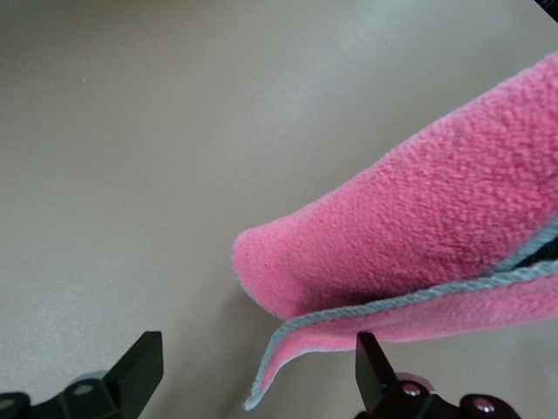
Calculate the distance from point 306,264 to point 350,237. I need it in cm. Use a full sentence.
Between point 306,264 and point 350,237, the distance is 3 cm.
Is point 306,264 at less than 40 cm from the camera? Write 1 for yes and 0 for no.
1
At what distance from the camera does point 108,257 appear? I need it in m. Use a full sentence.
From the viewpoint of this photo, point 108,257 is 0.32 m away.
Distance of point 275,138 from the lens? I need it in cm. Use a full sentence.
In camera coordinates, point 275,138 has a depth of 45 cm.
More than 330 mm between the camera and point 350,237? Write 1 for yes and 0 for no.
0
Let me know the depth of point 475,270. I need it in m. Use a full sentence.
Point 475,270 lies at roughly 0.13 m from the camera.
